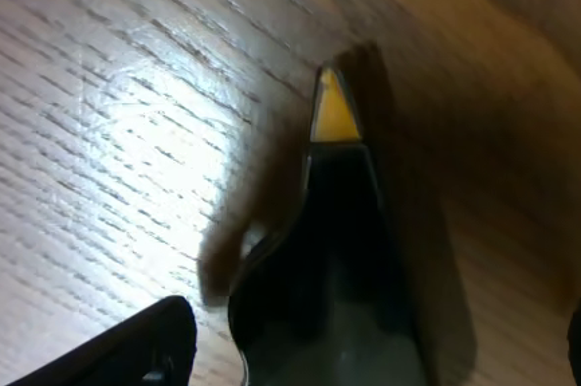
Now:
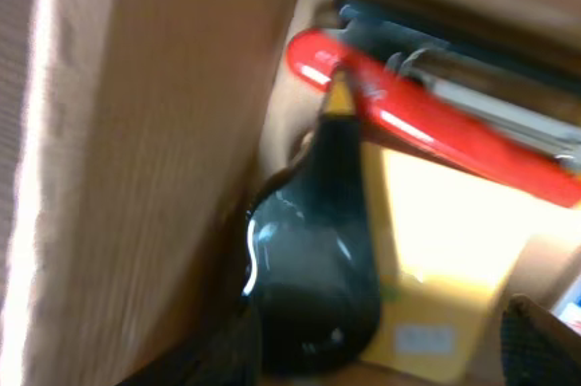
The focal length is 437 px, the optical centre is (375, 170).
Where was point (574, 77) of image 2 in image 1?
out of view
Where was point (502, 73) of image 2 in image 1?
out of view
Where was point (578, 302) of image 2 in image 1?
out of view
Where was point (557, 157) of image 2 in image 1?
out of view
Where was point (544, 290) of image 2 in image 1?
out of view
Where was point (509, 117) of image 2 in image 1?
out of view
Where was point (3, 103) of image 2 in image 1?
out of view
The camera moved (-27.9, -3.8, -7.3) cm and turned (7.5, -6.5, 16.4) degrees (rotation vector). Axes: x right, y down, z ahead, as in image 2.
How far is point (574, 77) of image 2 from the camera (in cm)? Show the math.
In image 1: out of view, so can't triangulate
Depth ≈ 13.6 cm
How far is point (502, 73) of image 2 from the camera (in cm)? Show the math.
In image 1: out of view, so can't triangulate
Depth ≈ 13.7 cm
